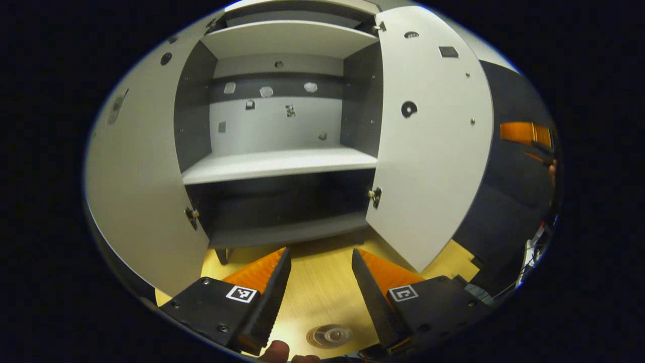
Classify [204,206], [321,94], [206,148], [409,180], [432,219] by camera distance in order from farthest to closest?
[321,94] > [206,148] > [204,206] > [409,180] > [432,219]

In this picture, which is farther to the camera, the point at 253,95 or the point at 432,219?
the point at 253,95

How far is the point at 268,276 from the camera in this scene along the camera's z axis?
3.56 inches

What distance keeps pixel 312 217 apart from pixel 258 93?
50.3 cm

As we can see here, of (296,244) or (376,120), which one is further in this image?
(296,244)

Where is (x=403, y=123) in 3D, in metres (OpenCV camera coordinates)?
(0.164, -0.139, 0.272)

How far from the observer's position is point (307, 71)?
0.453 meters

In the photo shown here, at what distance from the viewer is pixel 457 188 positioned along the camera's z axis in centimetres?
18.2

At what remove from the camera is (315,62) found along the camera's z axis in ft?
1.435

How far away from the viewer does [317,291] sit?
1.039 ft

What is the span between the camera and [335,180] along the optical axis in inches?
24.49

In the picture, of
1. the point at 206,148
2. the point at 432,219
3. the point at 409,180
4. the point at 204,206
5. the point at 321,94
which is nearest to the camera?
the point at 432,219

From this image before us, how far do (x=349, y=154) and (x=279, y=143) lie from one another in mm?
281

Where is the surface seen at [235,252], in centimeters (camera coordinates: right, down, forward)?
(-26.9, 24.1, 40.6)

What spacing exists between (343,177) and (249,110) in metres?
0.435

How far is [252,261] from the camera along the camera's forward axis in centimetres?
38.7

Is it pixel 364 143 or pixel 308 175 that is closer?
pixel 364 143

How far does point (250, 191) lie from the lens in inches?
21.33

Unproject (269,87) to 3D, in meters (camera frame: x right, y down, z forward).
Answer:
(-0.183, -0.386, 0.450)

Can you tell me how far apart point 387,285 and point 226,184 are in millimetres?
588

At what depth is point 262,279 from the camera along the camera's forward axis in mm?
85

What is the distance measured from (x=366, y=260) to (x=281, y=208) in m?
0.377

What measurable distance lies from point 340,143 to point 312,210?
33.2 cm
